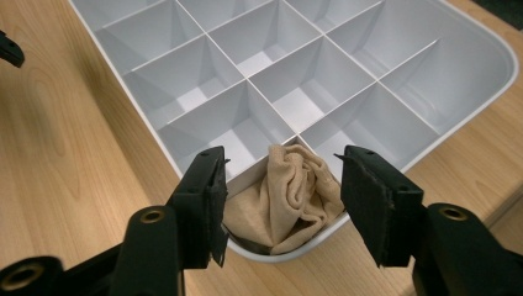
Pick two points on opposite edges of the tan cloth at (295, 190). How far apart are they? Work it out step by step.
True size ~ 6.7 cm
Endpoints: (255, 242), (321, 159)
Size in pixels = sqrt((321 - 255)**2 + (242 - 159)**2) = 106 px
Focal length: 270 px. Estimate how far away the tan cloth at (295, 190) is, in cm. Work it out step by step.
Distance = focal length * true size / size in pixels = 270 * 6.7 / 106 = 17.1 cm
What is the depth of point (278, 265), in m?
0.203
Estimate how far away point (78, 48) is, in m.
0.305
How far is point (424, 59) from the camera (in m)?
0.238
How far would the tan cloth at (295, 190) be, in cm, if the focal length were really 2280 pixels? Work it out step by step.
Distance = focal length * true size / size in pixels = 2280 * 6.7 / 106 = 144.1 cm
